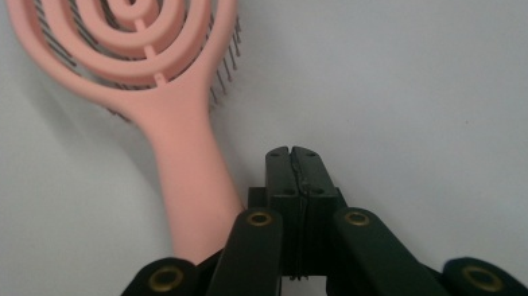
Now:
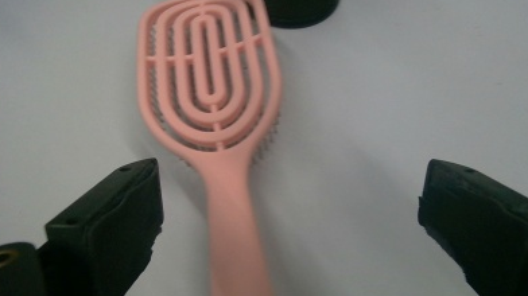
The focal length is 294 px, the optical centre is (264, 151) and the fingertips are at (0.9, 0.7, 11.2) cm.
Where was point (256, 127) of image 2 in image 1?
[208, 42]
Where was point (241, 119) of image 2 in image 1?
[183, 34]
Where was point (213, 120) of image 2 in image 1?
[142, 42]
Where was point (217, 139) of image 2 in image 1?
[154, 69]
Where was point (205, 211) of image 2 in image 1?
[157, 181]
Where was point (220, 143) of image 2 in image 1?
[159, 74]
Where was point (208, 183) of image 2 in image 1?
[150, 131]
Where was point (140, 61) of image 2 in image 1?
out of view
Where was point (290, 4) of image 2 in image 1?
out of view
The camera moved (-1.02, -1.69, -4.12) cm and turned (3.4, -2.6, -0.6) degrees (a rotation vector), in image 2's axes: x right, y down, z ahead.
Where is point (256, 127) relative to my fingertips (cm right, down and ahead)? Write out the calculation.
Match in image 1: (208, 42)
Lens distortion: small
With the camera's turn undone = (208, 42) rotated by (-3.4, 2.6, 0.6) degrees = (224, 62)
Disparity in y = 62 - 127 = -65 px
Pixels from centre = 62 - 151 = -89 px
Depth = (focal length · move down - pixels from centre · move ahead) / disparity = (294 · (-1.69) - (-89) · (-4.12)) / (-65) = (-496.86 - 366.68) / (-65) = -863.54 / (-65) = 13.3 cm
Right of the camera = (x - centre x) · depth / focal length = (256 - 264) · 13.3 / 294 = -0.4 cm
Down from the camera = (y - centre y) · depth / focal length = (127 - 151) · 13.3 / 294 = -1.1 cm
Offset = (right, down, depth) - fingertips = (-0.4, -1.1, 13.3) - (0.9, 0.7, 11.2) = (-1.3, -1.8, 2.1) cm
Would the fingertips close on that exact spot? no
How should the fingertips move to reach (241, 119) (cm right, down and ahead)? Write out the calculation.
Match in image 1: (183, 34)
Lens distortion: small
With the camera's turn undone = (183, 34) rotated by (-3.4, 2.6, 0.6) degrees = (200, 54)
Disparity in y = 54 - 119 = -65 px
Pixels from centre = 54 - 151 = -97 px
Depth = (focal length · move down - pixels from centre · move ahead) / disparity = (294 · (-1.69) - (-97) · (-4.12)) / (-65) = (-496.86 - 399.64) / (-65) = -896.5 / (-65) = 13.8 cm
Right of the camera = (x - centre x) · depth / focal length = (241 - 264) · 13.8 / 294 = -1.1 cm
Down from the camera = (y - centre y) · depth / focal length = (119 - 151) · 13.8 / 294 = -1.5 cm
Offset = (right, down, depth) - fingertips = (-1.1, -1.5, 13.8) - (0.9, 0.7, 11.2) = (-2.0, -2.2, 2.6) cm
Would the fingertips close on that exact spot? no
